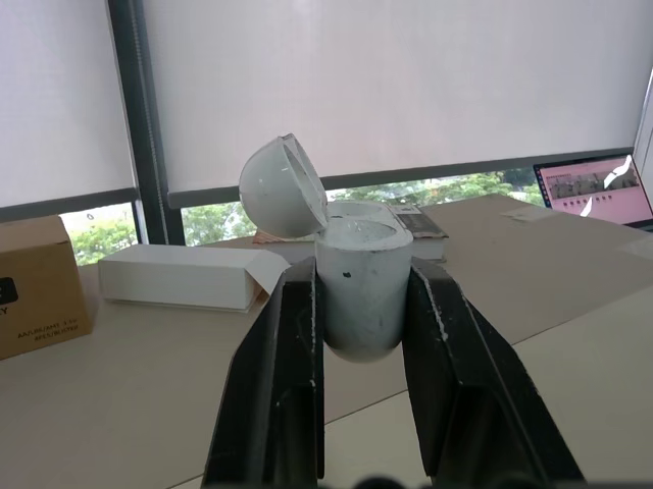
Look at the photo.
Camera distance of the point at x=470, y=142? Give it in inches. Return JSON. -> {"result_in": 36.0}
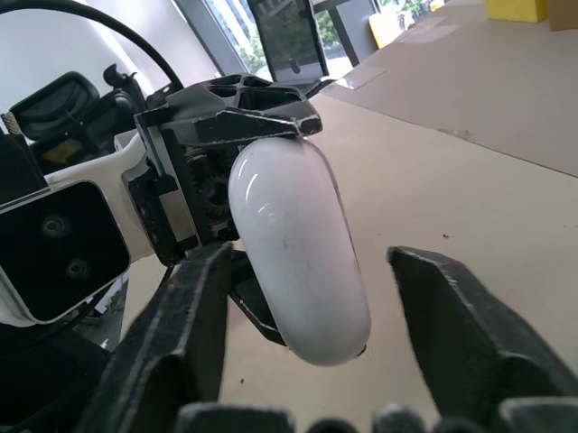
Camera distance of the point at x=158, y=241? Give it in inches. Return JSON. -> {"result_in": 6.2}
